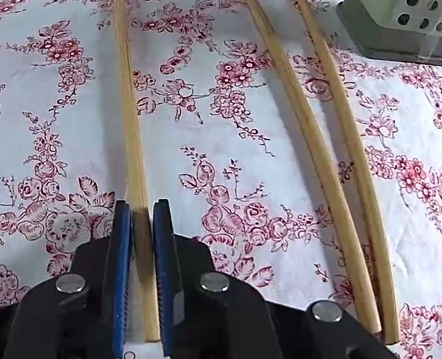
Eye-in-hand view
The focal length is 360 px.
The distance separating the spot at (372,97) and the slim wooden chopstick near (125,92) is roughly 13.4 centimeters.
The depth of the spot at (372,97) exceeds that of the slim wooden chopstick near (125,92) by 2.9 centimeters.
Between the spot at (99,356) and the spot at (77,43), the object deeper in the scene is the spot at (77,43).
